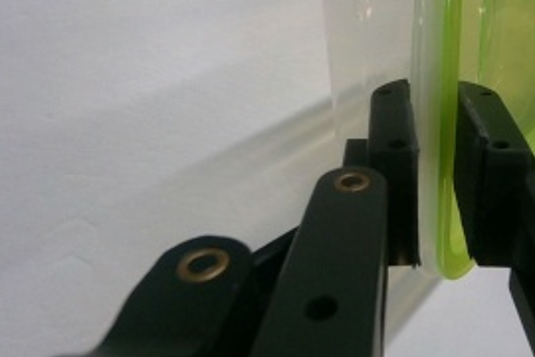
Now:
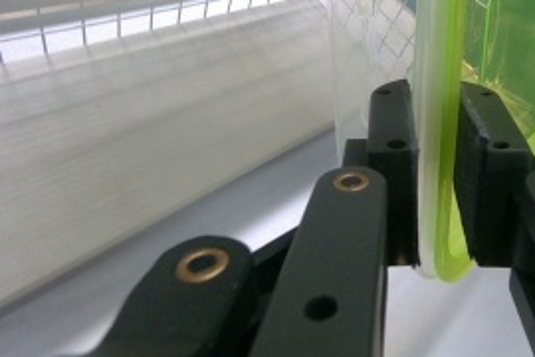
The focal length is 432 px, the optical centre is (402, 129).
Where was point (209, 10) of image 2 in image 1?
out of view
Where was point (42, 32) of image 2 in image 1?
out of view
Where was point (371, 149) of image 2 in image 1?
on the gripper
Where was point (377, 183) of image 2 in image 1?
on the gripper
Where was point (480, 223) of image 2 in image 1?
on the gripper
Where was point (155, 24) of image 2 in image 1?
out of view
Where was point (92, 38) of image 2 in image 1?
out of view
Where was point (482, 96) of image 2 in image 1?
on the gripper
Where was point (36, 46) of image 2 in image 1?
out of view
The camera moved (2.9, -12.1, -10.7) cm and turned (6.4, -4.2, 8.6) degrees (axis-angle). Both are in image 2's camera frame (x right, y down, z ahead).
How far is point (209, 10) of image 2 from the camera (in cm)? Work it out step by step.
Same point in image 1: out of view, so can't triangulate
Estimated depth ≈ 41.4 cm
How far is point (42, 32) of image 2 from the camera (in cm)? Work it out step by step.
Same point in image 1: out of view, so can't triangulate
Estimated depth ≈ 32.3 cm
